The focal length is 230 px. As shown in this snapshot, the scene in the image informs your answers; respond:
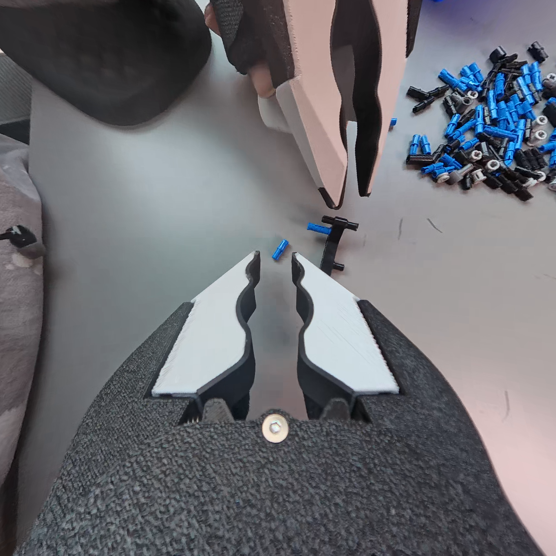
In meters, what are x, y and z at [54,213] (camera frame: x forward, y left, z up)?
(0.178, 0.170, 0.049)

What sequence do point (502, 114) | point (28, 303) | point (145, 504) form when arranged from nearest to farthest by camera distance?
point (145, 504), point (28, 303), point (502, 114)

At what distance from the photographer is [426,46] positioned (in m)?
0.190

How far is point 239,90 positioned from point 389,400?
232mm

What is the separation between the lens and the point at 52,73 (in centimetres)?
17.9

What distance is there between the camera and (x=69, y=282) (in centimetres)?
17.0

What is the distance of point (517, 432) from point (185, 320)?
0.213 meters

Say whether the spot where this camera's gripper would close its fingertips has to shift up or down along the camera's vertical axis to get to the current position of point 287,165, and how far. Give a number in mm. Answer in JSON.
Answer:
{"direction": "up", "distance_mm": 72}

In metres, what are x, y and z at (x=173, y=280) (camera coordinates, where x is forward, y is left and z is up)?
(0.168, 0.075, -0.002)

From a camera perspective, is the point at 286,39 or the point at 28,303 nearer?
the point at 286,39

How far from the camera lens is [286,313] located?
163mm

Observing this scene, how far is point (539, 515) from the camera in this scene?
14.1 centimetres

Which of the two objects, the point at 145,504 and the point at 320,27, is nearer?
the point at 145,504

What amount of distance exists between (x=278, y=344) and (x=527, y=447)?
169mm

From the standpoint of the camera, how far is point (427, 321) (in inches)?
6.28

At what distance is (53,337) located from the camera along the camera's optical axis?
16.4 centimetres

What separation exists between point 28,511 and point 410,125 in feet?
1.230

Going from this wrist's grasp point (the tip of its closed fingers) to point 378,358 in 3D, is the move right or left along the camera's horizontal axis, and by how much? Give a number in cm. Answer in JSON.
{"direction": "right", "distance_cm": 3.1}

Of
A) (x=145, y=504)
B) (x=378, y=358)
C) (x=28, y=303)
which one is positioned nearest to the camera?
(x=145, y=504)

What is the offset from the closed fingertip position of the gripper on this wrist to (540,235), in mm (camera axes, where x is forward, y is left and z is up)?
(13, -186, 16)

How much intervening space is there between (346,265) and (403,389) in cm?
11.1

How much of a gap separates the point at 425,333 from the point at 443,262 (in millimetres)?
52

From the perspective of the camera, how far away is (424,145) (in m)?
0.172

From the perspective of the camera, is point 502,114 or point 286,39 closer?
point 286,39

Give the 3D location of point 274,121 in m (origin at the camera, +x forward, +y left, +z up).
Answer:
(0.135, 0.002, 0.091)

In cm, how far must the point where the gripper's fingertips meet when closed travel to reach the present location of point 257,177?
6.9

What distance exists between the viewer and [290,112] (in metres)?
0.106
